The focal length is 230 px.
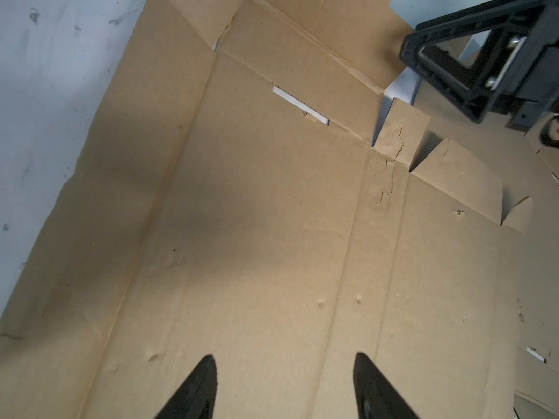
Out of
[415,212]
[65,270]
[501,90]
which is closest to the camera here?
[65,270]

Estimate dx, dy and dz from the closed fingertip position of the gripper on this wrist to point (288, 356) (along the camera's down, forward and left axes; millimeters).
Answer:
(53, 92, -7)

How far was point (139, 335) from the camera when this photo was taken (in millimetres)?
148

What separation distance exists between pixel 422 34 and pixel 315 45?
90 mm

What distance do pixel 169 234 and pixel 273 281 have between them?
84 mm

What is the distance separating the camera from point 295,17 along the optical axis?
22.9 centimetres

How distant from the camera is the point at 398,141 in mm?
255

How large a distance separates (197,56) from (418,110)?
0.221 metres

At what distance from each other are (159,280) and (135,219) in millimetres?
41

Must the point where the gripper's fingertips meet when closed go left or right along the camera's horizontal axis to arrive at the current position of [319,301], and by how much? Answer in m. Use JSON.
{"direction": "right", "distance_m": 0.034}

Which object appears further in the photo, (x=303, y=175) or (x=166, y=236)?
(x=303, y=175)

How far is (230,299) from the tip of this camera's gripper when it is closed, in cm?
9.0

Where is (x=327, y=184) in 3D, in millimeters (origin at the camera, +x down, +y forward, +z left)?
(-20, 218, -44)

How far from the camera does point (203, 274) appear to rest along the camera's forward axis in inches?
6.59

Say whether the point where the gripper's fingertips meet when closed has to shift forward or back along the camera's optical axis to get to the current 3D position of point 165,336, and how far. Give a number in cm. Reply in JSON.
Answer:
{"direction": "forward", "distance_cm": 6.3}

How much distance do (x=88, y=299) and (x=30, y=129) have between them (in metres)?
0.100

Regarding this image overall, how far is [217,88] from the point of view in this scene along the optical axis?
0.628 feet

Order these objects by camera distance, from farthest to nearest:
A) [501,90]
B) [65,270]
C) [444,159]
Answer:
[444,159] > [501,90] > [65,270]

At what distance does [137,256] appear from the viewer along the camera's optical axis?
154 millimetres

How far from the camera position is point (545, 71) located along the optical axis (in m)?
0.166

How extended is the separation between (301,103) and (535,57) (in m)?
0.163

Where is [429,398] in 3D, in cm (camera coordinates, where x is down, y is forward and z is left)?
(18.5, 23.0, -15.9)

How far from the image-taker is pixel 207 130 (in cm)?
18.4

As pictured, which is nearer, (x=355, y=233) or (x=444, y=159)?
(x=355, y=233)

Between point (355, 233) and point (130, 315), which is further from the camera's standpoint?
point (355, 233)

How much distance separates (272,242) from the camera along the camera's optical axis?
0.623 feet

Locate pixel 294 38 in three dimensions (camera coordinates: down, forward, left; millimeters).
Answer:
(-144, 226, -14)
